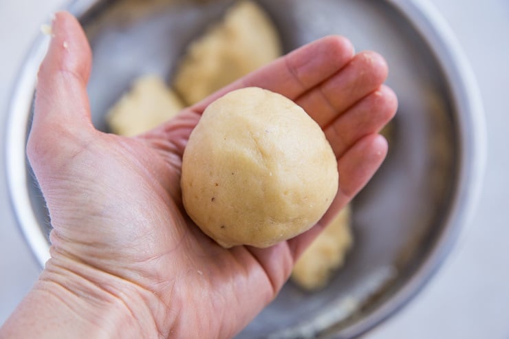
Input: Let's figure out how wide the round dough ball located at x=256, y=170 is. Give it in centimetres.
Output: 6.5 cm
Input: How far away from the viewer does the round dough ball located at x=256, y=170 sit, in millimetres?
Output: 284 mm
